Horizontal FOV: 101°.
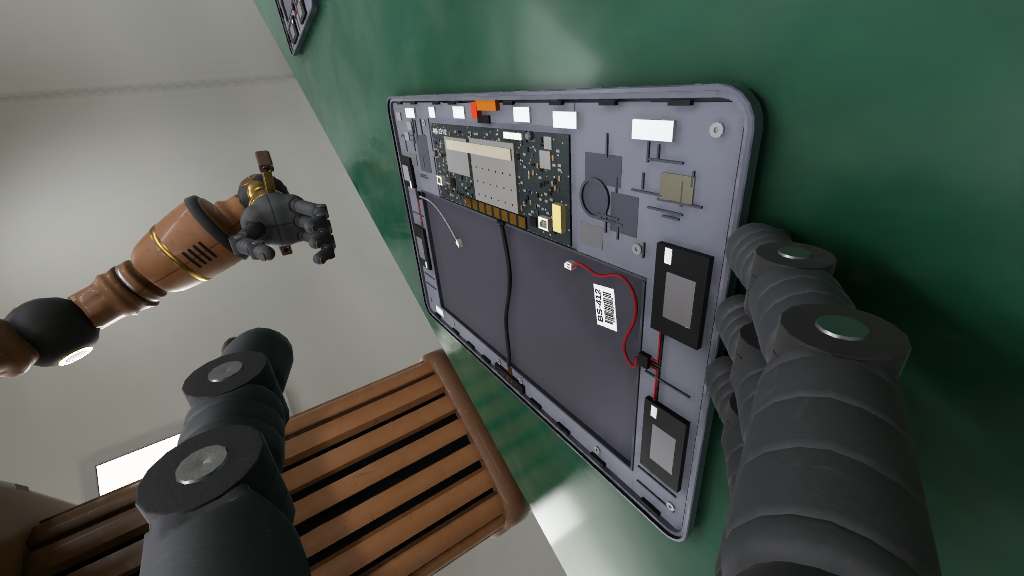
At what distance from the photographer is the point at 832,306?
76 millimetres

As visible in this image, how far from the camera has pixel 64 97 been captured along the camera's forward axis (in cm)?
278.0

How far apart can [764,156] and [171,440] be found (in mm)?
2370

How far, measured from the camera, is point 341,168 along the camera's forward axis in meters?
2.989

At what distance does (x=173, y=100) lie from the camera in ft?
9.828

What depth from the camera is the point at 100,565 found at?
0.399 metres

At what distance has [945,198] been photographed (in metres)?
0.093

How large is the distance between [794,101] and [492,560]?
2.114m

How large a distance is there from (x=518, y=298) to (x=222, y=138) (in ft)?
11.293

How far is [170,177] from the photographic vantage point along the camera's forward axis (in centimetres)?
260.5

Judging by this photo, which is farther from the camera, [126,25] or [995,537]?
[126,25]

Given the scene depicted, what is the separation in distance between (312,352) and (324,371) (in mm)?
127

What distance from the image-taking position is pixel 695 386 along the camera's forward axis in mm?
163

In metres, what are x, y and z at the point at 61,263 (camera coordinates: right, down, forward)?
(-2.270, -0.123, 2.143)

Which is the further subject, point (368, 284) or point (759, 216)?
point (368, 284)

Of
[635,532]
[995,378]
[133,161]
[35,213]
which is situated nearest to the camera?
[995,378]

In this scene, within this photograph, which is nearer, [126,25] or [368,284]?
[368,284]

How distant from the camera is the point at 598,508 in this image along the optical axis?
0.266 meters

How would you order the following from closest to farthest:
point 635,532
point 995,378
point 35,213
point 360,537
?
1. point 995,378
2. point 635,532
3. point 360,537
4. point 35,213

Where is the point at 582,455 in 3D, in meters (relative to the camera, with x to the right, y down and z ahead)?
(0.041, 0.097, 0.247)

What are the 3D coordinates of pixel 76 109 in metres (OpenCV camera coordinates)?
(-2.810, -1.152, 2.745)

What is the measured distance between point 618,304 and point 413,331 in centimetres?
228.2

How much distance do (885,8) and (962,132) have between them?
0.101 feet
